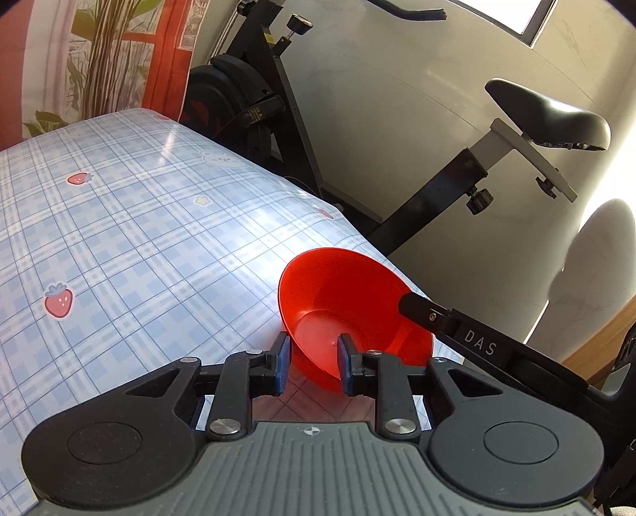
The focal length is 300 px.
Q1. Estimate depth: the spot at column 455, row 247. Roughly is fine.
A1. 81 cm

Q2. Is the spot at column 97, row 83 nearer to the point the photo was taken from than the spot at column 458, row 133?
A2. yes

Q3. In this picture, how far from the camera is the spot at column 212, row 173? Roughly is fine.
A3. 32 cm

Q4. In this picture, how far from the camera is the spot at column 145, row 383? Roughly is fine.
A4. 8 cm

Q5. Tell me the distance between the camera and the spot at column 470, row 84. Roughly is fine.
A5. 60 cm

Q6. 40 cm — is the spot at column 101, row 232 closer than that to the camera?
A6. yes

